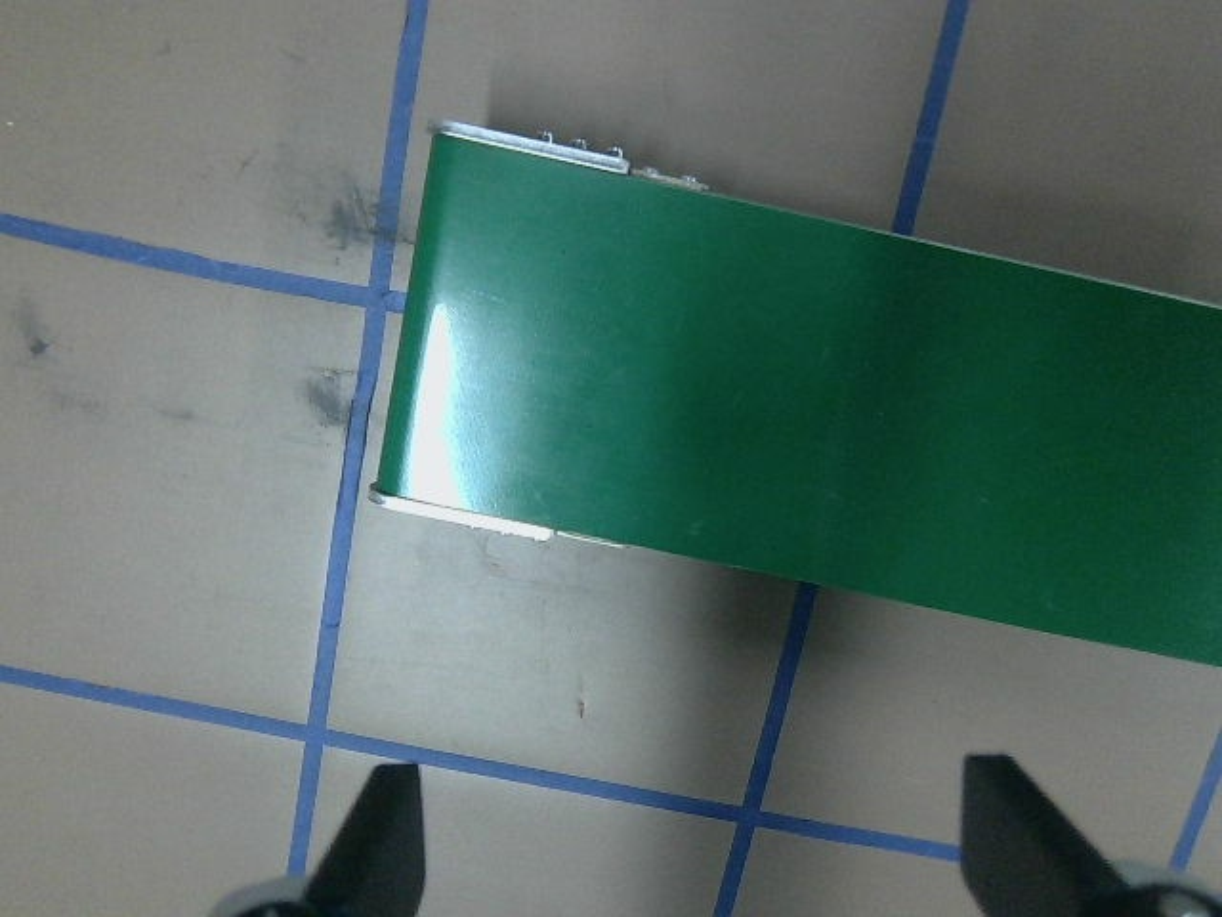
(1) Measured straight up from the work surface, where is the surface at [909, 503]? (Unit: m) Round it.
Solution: 0.07 meters
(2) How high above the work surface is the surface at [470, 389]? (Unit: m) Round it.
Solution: 0.07 meters
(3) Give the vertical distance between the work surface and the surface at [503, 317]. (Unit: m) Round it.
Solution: 0.07 meters
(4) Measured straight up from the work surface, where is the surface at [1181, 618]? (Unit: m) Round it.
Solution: 0.07 meters
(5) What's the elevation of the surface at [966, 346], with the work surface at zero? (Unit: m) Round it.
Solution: 0.07 meters
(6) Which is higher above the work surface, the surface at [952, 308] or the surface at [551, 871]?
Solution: the surface at [952, 308]
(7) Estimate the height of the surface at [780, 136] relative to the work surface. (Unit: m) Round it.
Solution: 0.00 meters
